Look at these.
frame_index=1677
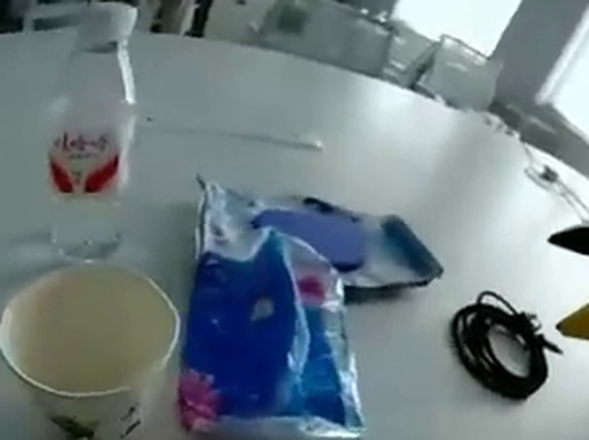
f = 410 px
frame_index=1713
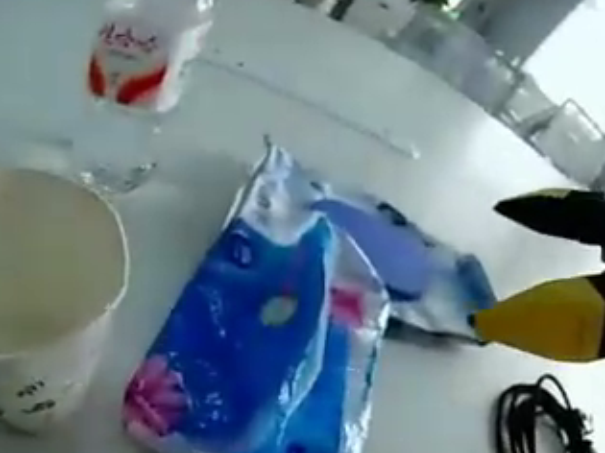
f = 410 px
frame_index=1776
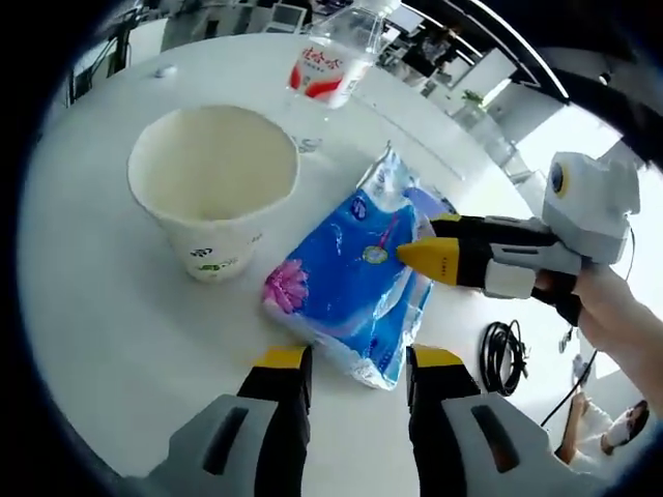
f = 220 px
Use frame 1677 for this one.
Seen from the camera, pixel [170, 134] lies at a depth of 465mm.
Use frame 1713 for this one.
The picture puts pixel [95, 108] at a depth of 189mm.
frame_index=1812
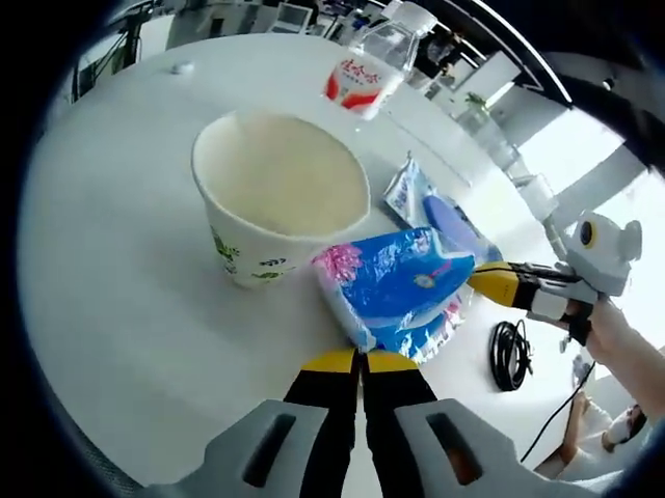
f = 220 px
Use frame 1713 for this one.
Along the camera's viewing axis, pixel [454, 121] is 721mm out.
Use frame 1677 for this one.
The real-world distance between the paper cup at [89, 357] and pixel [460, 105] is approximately 2238mm.
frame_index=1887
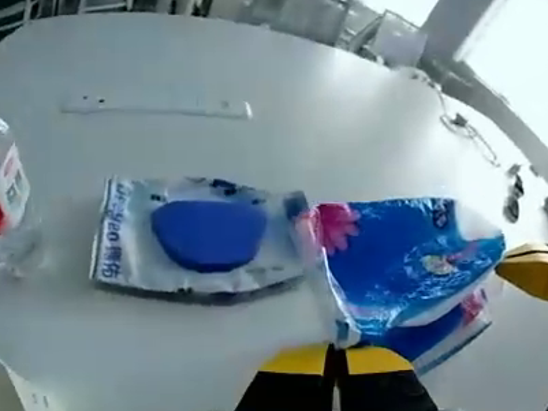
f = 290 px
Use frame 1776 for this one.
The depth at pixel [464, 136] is 703mm.
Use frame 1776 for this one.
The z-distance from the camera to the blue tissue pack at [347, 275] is 138mm.
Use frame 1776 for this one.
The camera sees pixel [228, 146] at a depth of 84mm.
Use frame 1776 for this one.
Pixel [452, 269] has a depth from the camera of 129mm.
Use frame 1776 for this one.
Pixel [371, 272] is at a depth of 140mm.
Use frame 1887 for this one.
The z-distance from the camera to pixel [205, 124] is 382mm.
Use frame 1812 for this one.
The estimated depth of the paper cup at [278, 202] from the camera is 118mm.
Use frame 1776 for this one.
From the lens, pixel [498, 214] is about 442mm away.
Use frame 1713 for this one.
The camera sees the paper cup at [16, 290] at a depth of 127mm.
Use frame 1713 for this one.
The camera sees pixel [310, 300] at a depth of 183mm.
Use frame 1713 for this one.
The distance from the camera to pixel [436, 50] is 1844mm.
